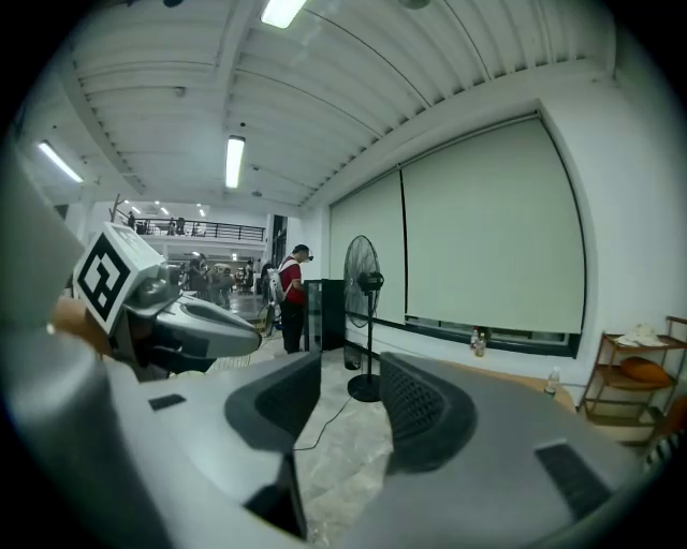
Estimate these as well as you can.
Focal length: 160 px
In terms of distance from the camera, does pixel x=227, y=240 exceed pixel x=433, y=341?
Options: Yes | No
Yes
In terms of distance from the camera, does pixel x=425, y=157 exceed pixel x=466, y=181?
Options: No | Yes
Yes
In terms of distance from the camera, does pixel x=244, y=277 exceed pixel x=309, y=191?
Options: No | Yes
Yes
